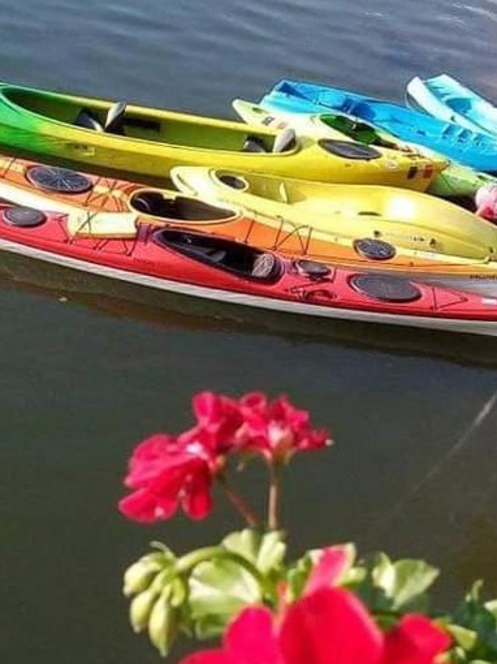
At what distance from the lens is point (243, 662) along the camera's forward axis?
3.71 ft

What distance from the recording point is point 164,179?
1148 centimetres

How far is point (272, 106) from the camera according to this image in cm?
1272

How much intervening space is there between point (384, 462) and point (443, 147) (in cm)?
529

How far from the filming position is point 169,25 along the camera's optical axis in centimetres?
1479

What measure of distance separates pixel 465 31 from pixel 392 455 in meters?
10.3

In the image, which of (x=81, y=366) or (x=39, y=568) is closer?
(x=39, y=568)

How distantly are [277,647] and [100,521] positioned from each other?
6.33 meters

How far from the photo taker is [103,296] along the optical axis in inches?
378

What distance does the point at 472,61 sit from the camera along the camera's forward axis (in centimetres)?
1625

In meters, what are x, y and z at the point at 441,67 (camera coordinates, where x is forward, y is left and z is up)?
(15.78, -2.54, 3.48)

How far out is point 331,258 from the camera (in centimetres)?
1007

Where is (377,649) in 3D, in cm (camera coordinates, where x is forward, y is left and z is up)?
(109, -12, -29)

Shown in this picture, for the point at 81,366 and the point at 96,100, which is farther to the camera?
the point at 96,100

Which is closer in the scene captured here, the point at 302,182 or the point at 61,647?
the point at 61,647

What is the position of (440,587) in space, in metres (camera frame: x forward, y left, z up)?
(7.28, -1.19, -1.58)

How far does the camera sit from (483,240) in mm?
10702

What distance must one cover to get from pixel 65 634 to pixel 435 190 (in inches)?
268

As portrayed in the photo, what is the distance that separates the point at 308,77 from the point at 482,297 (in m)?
5.49

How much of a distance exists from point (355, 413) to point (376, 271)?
5.39 ft

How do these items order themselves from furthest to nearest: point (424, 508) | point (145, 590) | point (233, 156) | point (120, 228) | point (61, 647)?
1. point (233, 156)
2. point (120, 228)
3. point (424, 508)
4. point (61, 647)
5. point (145, 590)

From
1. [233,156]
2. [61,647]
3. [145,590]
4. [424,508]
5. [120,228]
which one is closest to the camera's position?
[145,590]

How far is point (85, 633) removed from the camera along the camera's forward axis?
6.50 meters
